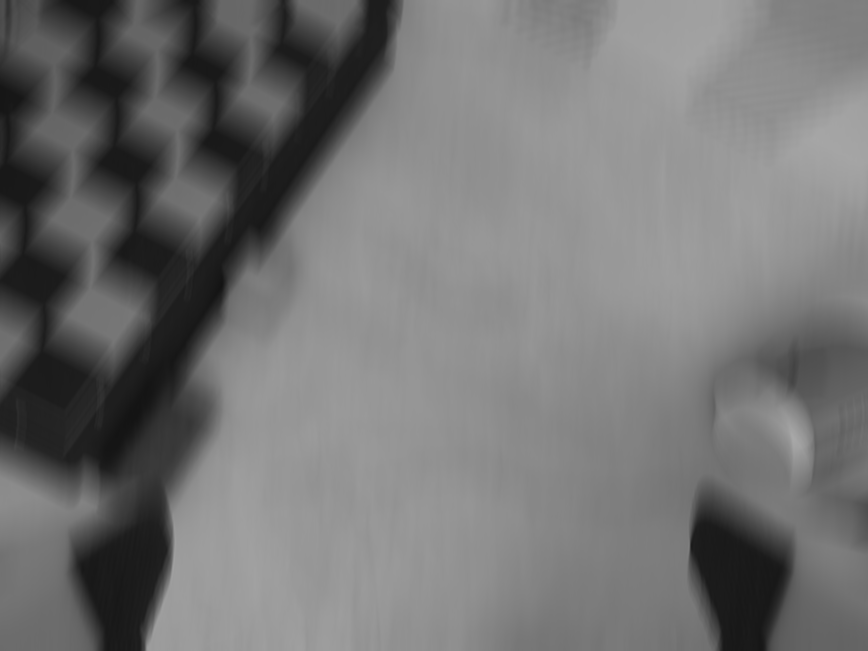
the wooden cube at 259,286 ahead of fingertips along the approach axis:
8.6 inches
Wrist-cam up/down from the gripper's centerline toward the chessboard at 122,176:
Up
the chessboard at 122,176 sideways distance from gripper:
Left: 6.8 inches
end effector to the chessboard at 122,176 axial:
9.4 inches
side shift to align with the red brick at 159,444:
Left: 5.7 inches
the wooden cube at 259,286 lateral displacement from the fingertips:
Left: 3.8 inches
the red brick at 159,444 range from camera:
11.3 inches
